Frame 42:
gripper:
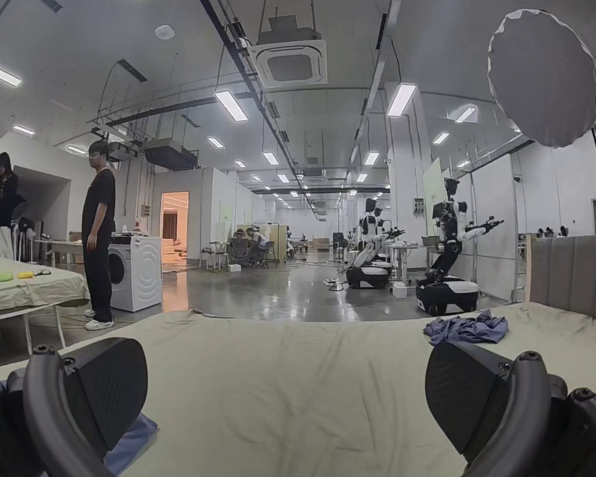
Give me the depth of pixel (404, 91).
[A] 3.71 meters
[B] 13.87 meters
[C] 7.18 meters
[A]
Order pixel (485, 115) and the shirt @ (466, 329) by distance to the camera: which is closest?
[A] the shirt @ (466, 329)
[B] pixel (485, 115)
[A]
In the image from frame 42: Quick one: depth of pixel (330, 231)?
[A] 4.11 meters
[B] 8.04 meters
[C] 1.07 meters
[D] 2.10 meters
[B]
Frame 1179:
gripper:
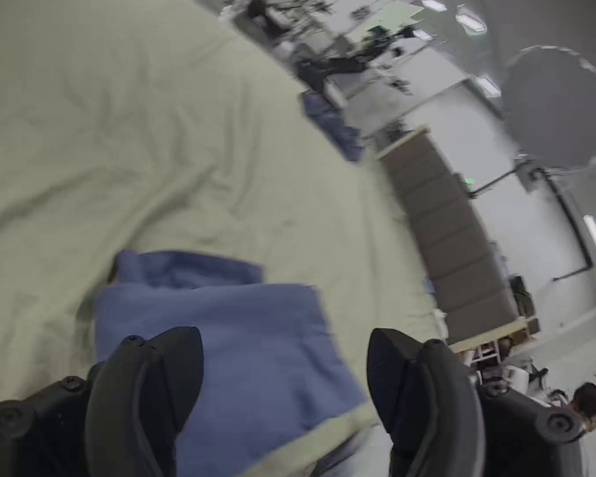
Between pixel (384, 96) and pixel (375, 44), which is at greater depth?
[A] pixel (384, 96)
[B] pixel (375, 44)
[A]
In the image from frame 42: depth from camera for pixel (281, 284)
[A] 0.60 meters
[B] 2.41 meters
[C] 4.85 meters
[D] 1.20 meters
[C]
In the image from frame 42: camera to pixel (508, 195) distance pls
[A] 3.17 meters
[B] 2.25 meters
[B]
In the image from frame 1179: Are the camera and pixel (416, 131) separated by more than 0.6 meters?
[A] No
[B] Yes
[B]
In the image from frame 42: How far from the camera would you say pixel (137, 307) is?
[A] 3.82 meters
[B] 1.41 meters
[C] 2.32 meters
[C]
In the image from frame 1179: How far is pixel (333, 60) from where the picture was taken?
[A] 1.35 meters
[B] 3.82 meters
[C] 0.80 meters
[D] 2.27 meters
[D]
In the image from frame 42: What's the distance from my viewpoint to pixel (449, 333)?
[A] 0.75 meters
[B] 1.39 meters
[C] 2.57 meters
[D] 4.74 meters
[A]
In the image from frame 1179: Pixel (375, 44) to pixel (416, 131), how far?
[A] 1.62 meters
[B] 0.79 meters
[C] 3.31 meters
[A]
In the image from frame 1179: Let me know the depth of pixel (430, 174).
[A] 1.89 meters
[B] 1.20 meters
[B]
